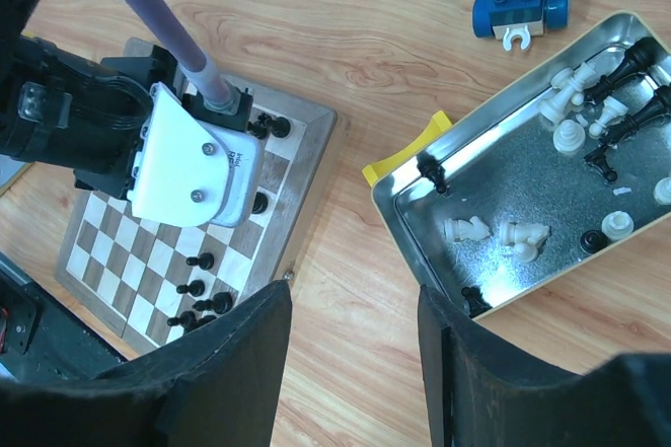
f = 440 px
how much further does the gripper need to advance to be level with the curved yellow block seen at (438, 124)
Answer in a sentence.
In the gripper's forward direction, the gap from the tips to the curved yellow block seen at (438, 124) measures 18.4cm.

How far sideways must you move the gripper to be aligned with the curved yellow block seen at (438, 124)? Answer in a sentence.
With respect to the gripper tips, the lateral displacement of the curved yellow block seen at (438, 124) is 5.5cm right.

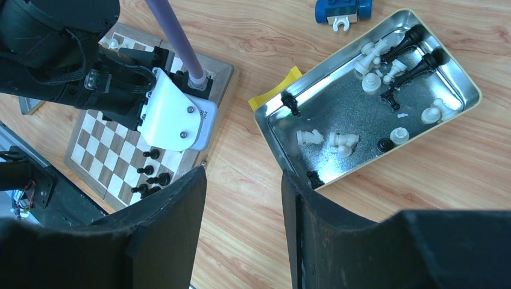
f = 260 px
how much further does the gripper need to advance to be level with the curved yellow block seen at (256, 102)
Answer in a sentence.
In the gripper's forward direction, the gap from the tips to the curved yellow block seen at (256, 102) measures 17.1cm.

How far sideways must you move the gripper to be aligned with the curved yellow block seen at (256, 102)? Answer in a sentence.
With respect to the gripper tips, the lateral displacement of the curved yellow block seen at (256, 102) is 1.0cm right.

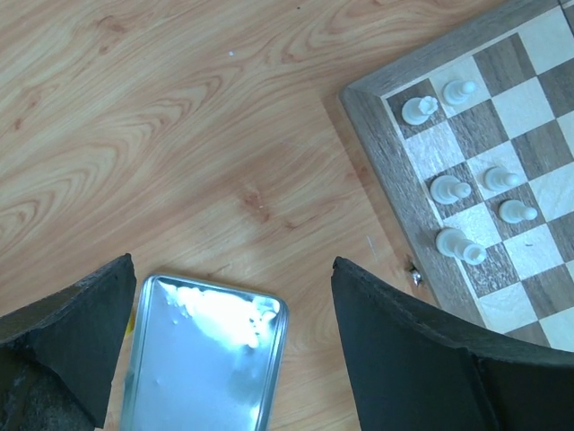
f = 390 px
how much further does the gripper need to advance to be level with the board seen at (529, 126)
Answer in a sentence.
In the gripper's forward direction, the gap from the tips to the board seen at (529, 126) measures 12.6cm.

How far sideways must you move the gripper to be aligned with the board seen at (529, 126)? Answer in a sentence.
With respect to the gripper tips, the lateral displacement of the board seen at (529, 126) is 19.4cm right.

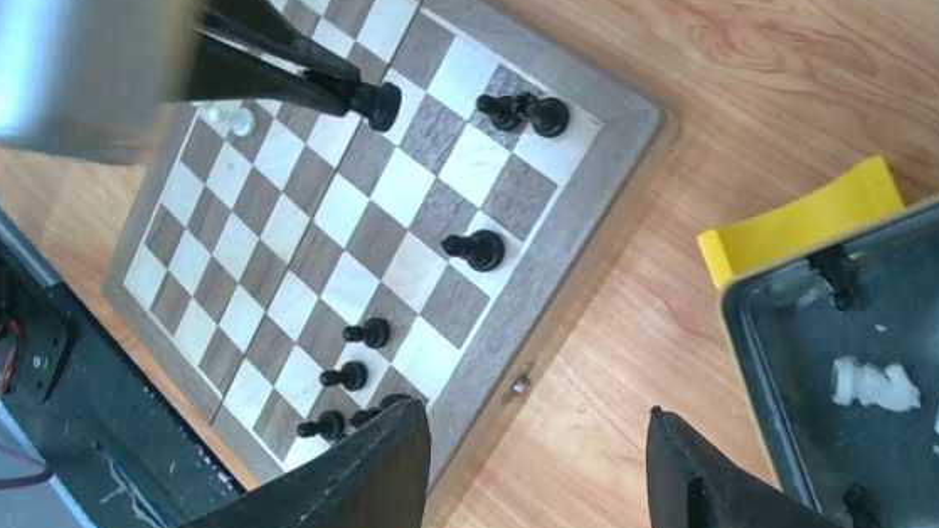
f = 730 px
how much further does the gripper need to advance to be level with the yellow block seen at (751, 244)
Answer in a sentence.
In the gripper's forward direction, the gap from the tips to the yellow block seen at (751, 244) measures 13.5cm.

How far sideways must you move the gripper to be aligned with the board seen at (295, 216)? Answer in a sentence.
With respect to the gripper tips, the lateral displacement of the board seen at (295, 216) is 14.2cm left.

